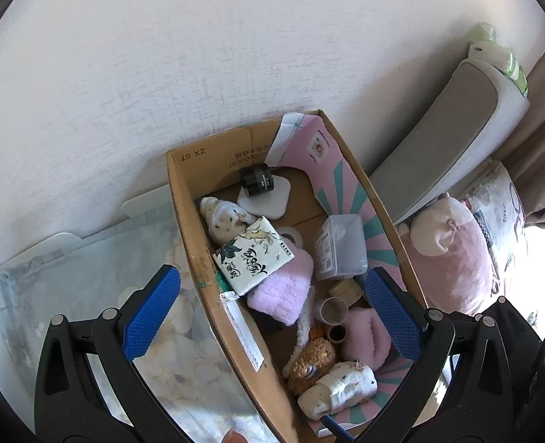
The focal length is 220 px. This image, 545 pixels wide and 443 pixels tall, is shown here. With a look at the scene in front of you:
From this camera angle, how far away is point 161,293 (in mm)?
86

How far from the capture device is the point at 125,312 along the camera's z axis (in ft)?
0.21

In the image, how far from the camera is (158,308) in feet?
0.27

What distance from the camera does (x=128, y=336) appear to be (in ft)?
0.18

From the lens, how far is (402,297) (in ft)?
0.25

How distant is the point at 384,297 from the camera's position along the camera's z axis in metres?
0.09

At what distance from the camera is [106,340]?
0.05 meters
